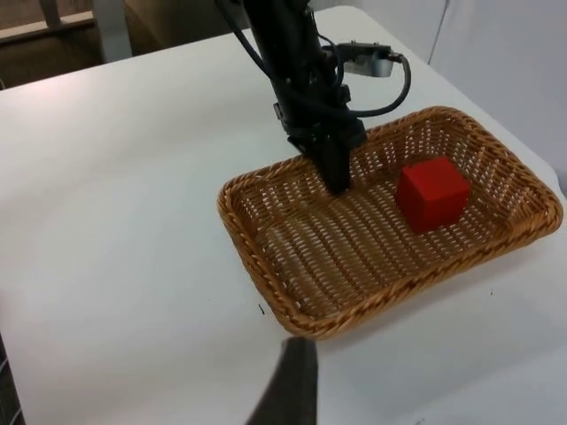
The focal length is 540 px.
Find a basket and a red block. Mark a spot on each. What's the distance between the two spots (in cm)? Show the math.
Basket: pixel (330, 260), depth ≈ 59.8 cm
Red block: pixel (431, 194), depth ≈ 58.5 cm
Offset across the image ≈ 13.1 cm
Depth offset = 59.8 − 58.5 = 1.3 cm
Total distance = √(offset across the image² + depth offset²) = √(13.1² + 1.3²) = 13.2 cm
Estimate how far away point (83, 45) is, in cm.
215.6
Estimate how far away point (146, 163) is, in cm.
69.4
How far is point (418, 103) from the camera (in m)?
0.810
